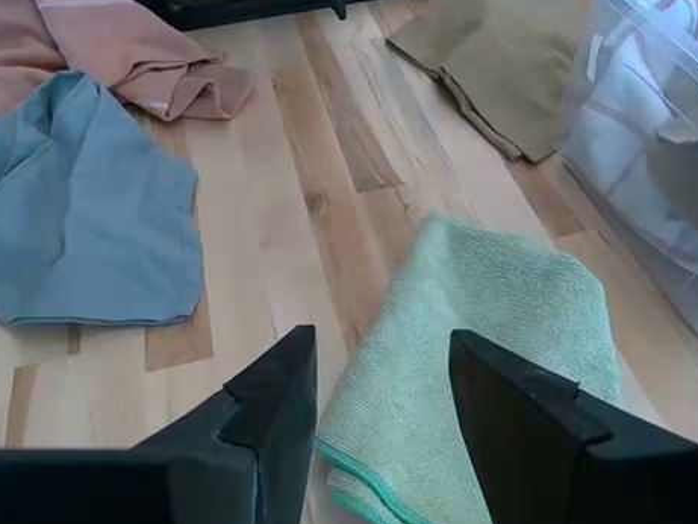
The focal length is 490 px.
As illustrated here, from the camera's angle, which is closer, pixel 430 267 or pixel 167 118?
pixel 430 267

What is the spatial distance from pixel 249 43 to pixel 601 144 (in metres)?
0.374

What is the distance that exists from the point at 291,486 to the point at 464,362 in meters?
0.039

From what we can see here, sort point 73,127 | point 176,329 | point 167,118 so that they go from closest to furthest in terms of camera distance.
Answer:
point 176,329
point 73,127
point 167,118

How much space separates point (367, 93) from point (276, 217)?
0.175 m

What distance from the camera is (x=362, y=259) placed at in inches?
14.69

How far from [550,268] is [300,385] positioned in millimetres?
250

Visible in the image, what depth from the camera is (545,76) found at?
46.3 centimetres

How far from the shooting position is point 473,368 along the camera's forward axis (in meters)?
0.090

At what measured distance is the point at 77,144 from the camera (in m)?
0.382

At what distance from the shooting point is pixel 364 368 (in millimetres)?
280

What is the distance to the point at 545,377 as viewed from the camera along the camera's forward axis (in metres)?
0.080

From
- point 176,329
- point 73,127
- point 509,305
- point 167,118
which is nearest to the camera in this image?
point 509,305

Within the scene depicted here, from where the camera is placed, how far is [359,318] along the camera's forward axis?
1.133 feet

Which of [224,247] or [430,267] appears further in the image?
[224,247]

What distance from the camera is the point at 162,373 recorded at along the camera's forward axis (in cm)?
32.3

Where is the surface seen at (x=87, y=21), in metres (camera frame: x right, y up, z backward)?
(-0.260, 0.238, -0.477)

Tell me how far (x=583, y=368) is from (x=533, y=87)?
0.293m

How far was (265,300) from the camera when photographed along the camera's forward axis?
354mm

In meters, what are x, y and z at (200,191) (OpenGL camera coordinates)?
(-0.126, 0.060, -0.414)

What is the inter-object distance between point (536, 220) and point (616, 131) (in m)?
0.086

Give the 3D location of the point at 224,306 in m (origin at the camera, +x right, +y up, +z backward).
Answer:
(-0.089, -0.032, -0.351)
